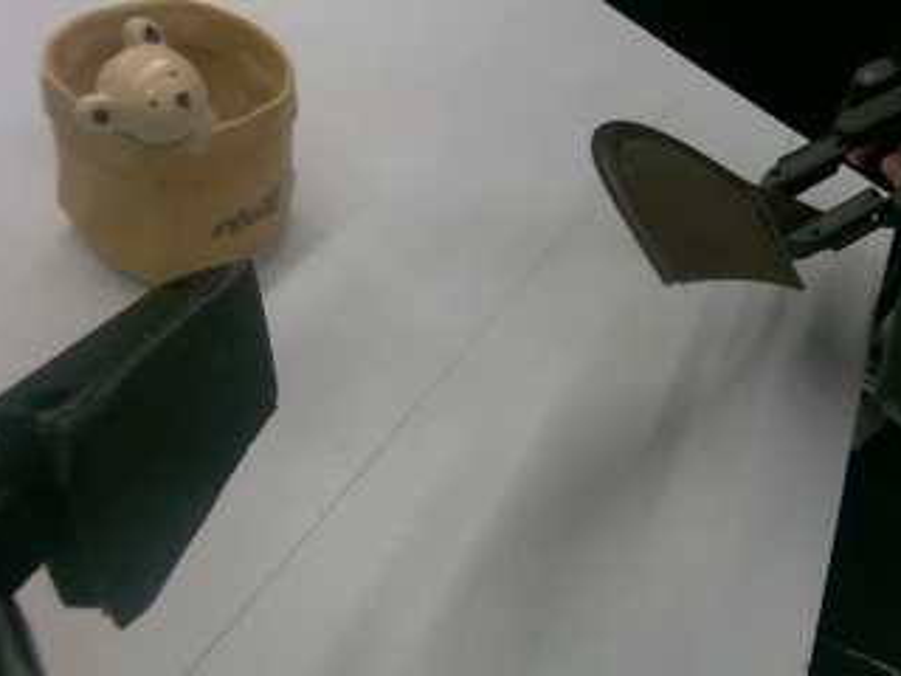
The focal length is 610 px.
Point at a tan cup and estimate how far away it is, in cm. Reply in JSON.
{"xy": [178, 212], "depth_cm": 21.3}
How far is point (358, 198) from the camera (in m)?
0.307
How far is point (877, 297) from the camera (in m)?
0.433
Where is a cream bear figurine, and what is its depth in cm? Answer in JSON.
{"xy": [150, 105], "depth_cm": 17.2}
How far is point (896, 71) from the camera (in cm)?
24.7
